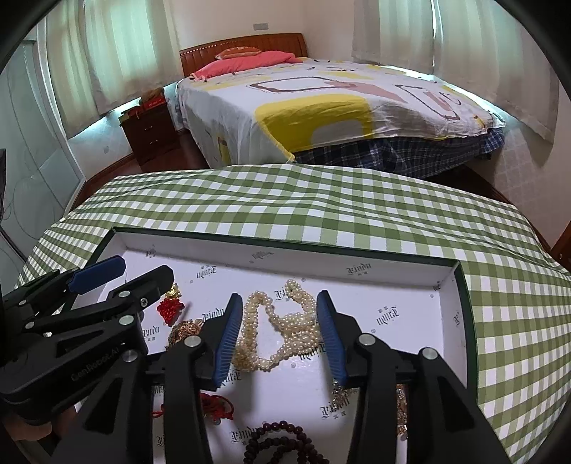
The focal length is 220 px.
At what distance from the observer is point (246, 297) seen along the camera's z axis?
16.5cm

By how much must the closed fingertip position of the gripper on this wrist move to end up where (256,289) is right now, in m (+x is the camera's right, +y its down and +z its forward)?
(-0.018, -0.002, 0.039)

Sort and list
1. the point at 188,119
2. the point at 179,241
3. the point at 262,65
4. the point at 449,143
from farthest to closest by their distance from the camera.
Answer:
the point at 262,65
the point at 188,119
the point at 449,143
the point at 179,241

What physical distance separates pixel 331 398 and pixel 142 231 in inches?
8.46

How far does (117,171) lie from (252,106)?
2264 mm

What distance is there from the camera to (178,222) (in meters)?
0.236

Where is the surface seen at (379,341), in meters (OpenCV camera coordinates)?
(0.040, 0.038, 0.074)

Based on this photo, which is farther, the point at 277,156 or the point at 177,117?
the point at 177,117

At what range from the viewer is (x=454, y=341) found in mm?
103

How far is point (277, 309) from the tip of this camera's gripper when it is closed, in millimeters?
28

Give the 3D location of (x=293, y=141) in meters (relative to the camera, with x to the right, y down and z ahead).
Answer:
(0.024, -0.162, 0.315)

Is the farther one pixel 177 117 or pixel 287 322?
pixel 177 117

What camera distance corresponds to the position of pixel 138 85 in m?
1.333

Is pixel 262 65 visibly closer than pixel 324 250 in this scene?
No

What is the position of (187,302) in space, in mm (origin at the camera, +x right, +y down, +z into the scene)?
(-75, 47, 167)

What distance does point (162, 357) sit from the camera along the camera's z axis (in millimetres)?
70

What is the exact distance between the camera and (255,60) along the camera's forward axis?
135.5cm

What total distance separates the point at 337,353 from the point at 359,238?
0.121 metres

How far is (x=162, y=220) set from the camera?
246 millimetres

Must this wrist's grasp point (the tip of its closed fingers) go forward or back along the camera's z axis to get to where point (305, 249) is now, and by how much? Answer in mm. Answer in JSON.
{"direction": "forward", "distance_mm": 22}

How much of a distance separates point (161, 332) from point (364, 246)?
183 mm

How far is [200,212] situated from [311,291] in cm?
15.5

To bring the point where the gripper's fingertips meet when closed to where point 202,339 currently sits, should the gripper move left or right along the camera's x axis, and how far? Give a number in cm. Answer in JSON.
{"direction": "left", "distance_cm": 3.1}

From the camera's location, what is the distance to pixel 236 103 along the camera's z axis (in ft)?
1.087

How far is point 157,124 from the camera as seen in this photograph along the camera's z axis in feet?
4.940

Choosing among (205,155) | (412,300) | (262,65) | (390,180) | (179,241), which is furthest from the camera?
(262,65)

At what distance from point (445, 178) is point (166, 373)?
1.021 meters
